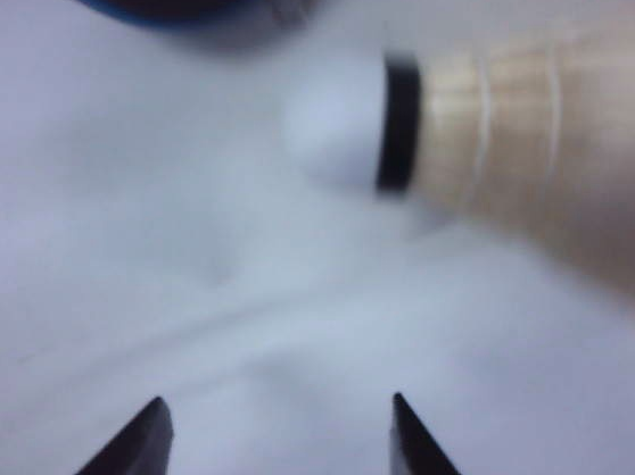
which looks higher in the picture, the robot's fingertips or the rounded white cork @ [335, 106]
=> the rounded white cork @ [335, 106]
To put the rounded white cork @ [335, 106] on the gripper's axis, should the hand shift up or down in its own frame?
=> up
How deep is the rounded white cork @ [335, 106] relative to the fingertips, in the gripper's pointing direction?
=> approximately 46 mm
